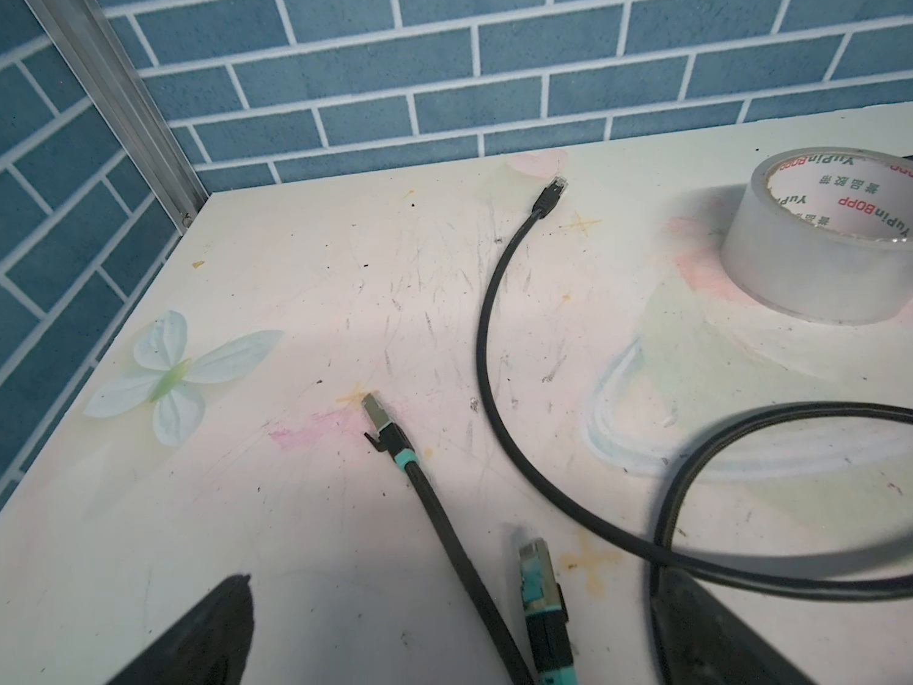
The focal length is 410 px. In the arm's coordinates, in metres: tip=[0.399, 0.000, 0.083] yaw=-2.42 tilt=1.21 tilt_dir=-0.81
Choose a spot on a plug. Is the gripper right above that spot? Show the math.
Plug: at (382, 424)
Going straight down, the gripper lands at: (472, 649)
Gap right in the image ≈ -0.043 m
Gap up in the image ≈ 0.091 m
Image right, in the arm's axes = (cos(yaw), sin(yaw)) = (cos(-2.42), sin(-2.42)) = (-0.751, -0.661)
Image up, in the arm's axes = (-sin(yaw), cos(yaw)) = (0.661, -0.751)
Move = gap right · image right + gap up · image up = -0.043 · (-0.751, -0.661) + 0.091 · (0.661, -0.751) = (0.092, -0.040) m
Goal = tip + move = (0.399, 0.000) + (0.092, -0.040) = (0.491, -0.040) m
Distance to move = √(0.092² + (-0.040)²) = 0.100 m
Lined up (within 0.02 m)? 0.100 ≥ 0.02, so no
